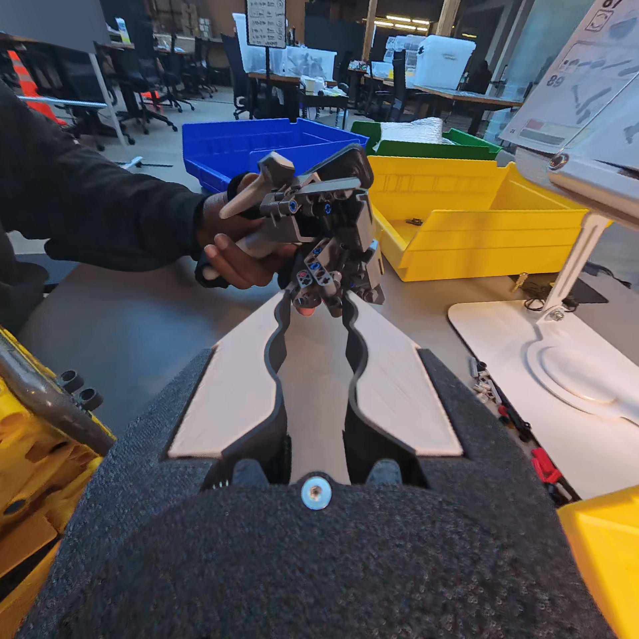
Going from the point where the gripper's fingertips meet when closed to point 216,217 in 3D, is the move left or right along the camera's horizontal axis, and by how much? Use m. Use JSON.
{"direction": "left", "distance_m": 0.100}

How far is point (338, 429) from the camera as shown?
209 mm

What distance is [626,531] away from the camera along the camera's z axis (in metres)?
0.13

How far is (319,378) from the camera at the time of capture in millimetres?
240

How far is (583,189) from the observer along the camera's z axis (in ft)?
0.63

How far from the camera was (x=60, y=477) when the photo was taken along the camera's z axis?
0.370 ft

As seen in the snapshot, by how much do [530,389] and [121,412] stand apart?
0.35 meters

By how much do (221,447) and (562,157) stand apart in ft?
0.94

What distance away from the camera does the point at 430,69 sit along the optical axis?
3.14 m

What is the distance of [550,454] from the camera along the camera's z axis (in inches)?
8.07

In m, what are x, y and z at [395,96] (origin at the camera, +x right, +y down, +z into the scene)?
(0.849, -2.476, 2.979)

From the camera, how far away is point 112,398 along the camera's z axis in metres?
0.21

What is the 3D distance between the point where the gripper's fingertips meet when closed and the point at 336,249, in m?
0.03

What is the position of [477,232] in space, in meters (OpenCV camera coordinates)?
(0.185, -0.102, 0.315)

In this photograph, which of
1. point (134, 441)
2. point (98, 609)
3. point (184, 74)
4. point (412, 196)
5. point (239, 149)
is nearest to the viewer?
point (98, 609)

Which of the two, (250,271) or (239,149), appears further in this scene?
(239,149)

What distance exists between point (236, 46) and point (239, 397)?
3.98 m

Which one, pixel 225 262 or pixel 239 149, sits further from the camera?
pixel 239 149

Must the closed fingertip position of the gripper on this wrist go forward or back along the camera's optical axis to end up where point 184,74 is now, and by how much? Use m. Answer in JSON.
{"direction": "forward", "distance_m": 4.465}

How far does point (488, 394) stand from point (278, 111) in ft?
10.56

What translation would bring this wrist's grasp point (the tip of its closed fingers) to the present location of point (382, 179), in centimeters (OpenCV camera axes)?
(10.6, -22.0, 29.5)

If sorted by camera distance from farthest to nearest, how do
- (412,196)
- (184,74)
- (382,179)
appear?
1. (184,74)
2. (412,196)
3. (382,179)

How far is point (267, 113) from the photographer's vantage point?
8.503 feet

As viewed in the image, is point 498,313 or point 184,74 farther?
point 184,74

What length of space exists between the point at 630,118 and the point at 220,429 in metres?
0.30

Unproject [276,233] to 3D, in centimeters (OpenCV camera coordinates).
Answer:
(-2.7, -5.3, 16.5)

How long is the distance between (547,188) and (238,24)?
2.84 m
